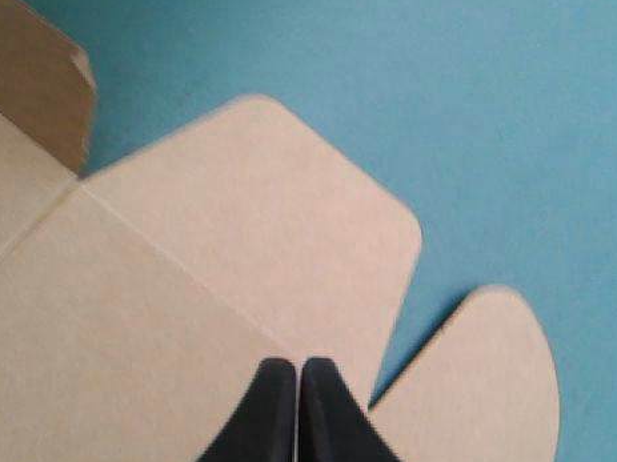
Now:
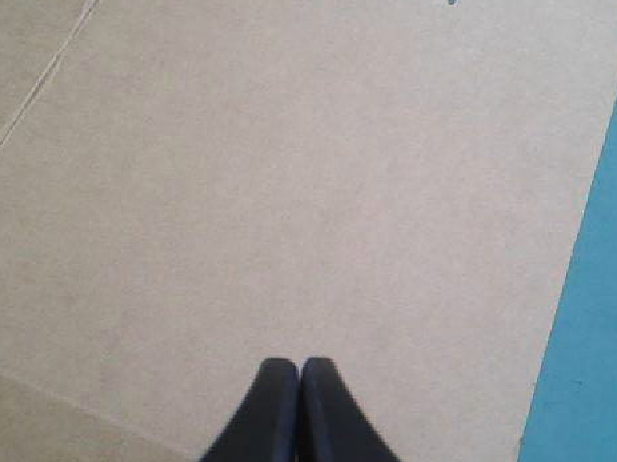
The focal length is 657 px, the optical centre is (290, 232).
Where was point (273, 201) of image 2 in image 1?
out of view
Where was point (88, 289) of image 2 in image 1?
out of view
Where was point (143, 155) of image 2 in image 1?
out of view
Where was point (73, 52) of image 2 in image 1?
out of view
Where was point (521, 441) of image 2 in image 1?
out of view
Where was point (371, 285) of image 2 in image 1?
out of view
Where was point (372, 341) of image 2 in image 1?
out of view
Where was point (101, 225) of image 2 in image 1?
out of view
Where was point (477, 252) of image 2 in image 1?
out of view
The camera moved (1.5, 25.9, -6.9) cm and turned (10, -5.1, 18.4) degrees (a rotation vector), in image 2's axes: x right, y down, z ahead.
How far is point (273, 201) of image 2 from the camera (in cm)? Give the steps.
Match in image 1: out of view, so can't triangulate
Estimated depth ≈ 32.6 cm
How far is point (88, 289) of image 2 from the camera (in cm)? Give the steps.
Match in image 1: out of view, so can't triangulate
Estimated depth ≈ 30.5 cm
